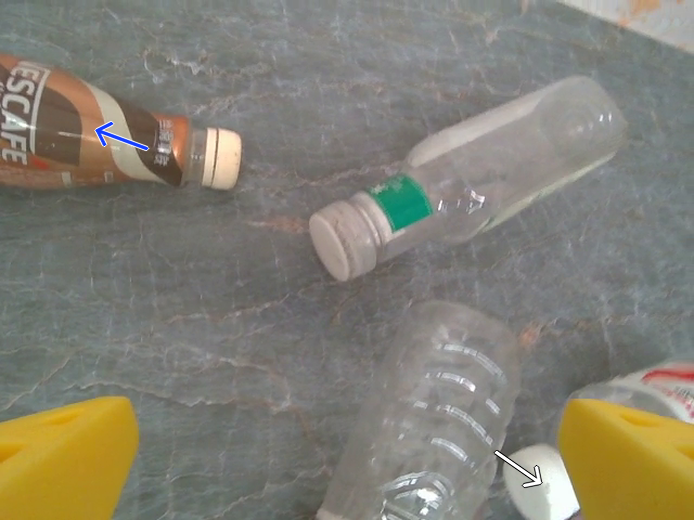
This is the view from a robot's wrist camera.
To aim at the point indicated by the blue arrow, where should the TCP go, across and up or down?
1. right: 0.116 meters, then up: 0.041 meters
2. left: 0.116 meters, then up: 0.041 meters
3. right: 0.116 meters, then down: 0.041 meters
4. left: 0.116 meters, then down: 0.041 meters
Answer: 2.
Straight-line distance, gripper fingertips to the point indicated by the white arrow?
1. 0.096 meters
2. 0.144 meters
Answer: 2.
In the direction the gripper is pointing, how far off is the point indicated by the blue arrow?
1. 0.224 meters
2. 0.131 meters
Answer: 2.
